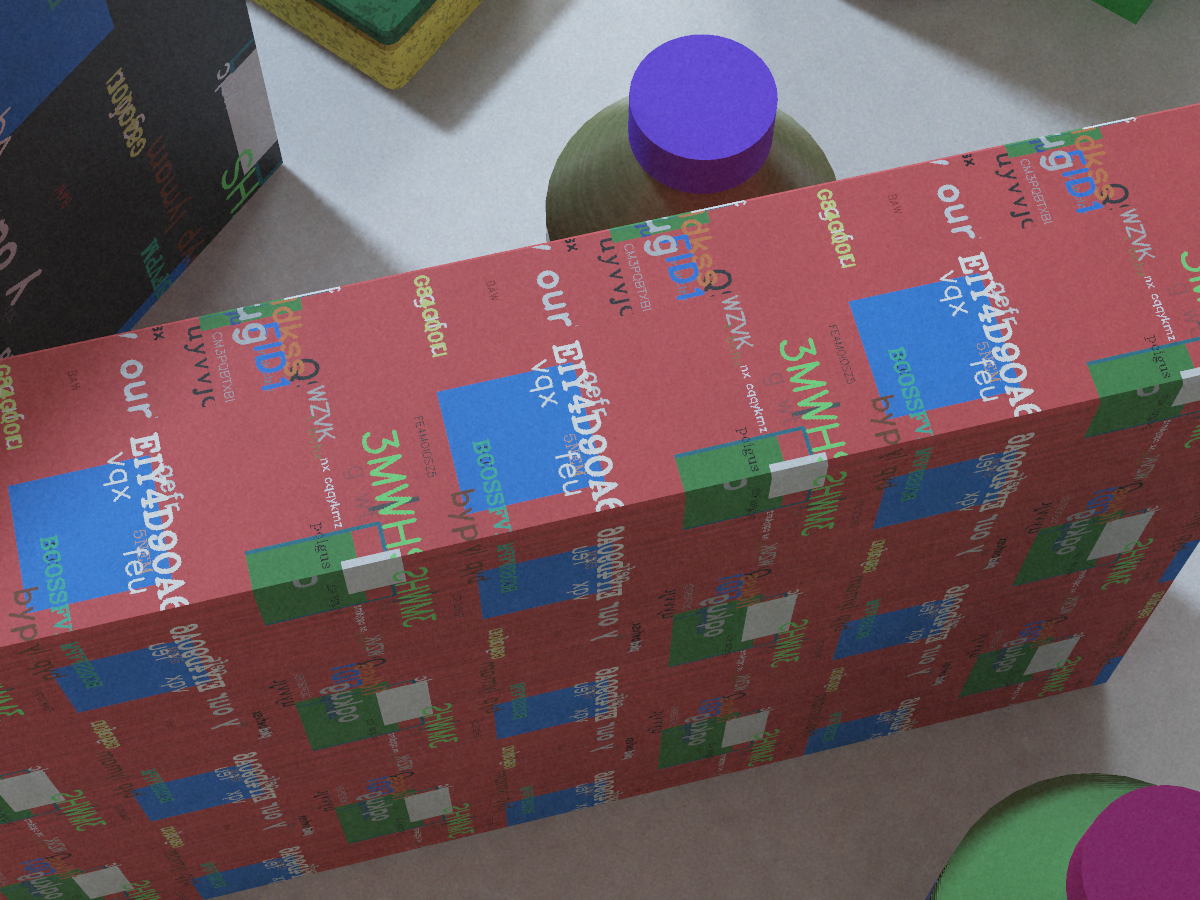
> What depth does the camera see the spot at <673, 150> at?
a. 91.0 cm
b. 44.8 cm
b.
> What depth does the camera see the spot at <572, 333> at?
a. 9.8 cm
b. 15.5 cm
c. 24.6 cm
d. 39.1 cm
d.
> What depth does the camera see the spot at <708, 706> at?
a. 82.6 cm
b. 49.1 cm
c. 29.2 cm
b.
> What depth does the camera see the spot at <713, 319> at?
a. 39.2 cm
b. 65.1 cm
a.
> What depth does the camera see the spot at <933, 281> at?
a. 13.6 cm
b. 23.2 cm
c. 39.5 cm
c.
